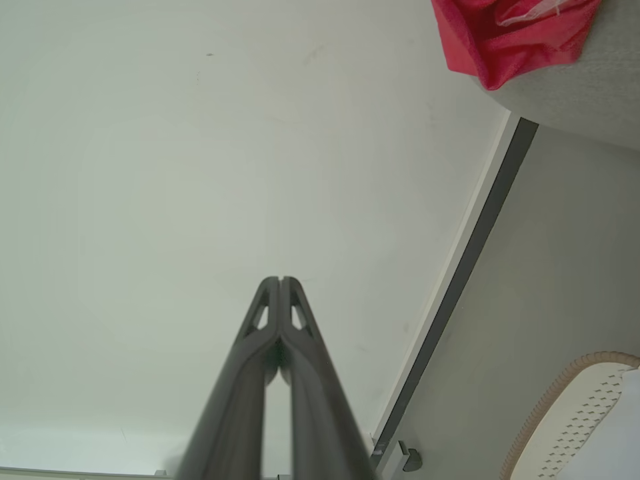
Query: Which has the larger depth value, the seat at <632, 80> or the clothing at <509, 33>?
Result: the clothing
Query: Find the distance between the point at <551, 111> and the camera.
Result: 28.6 cm
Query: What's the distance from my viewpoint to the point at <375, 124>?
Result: 60.2 cm
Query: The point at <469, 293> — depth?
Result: 78.6 cm
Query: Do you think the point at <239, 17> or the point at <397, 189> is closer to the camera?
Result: the point at <239, 17>
